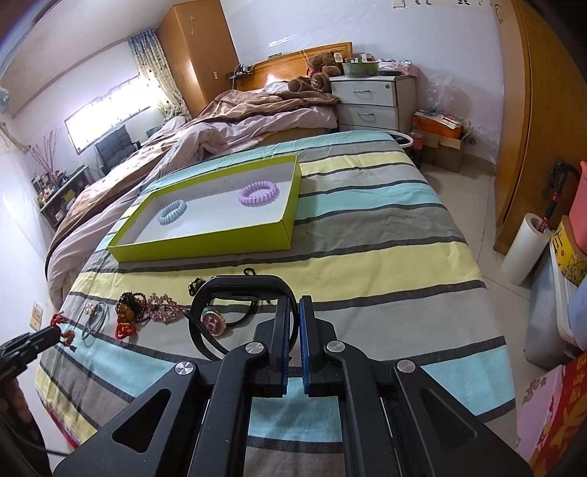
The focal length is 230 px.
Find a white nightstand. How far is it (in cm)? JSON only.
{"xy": [374, 101], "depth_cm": 96.9}
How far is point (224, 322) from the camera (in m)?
0.163
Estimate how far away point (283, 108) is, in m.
1.053
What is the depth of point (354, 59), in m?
1.067
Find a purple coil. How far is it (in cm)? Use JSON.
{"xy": [245, 197], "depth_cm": 28.6}
